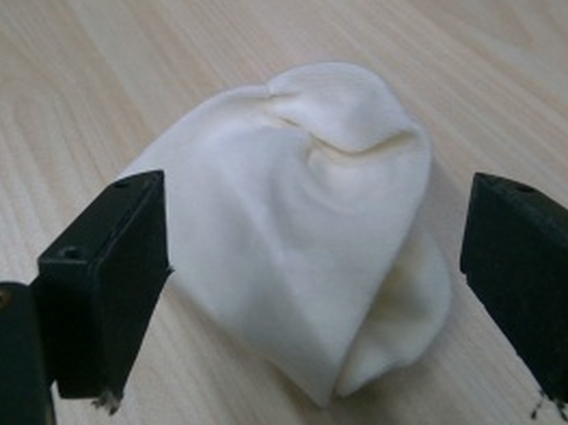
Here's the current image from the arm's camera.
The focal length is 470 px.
Edge to edge, how wide is the white cloth? A rough figure will do. Reply in plain English.
Answer:
The true width of the white cloth is 3 inches.
Estimate the distance from the camera to the white cloth. A rough figure will do. Reply in plain English.
Answer:
From the viewpoint of this photo, the white cloth is 5 inches away.
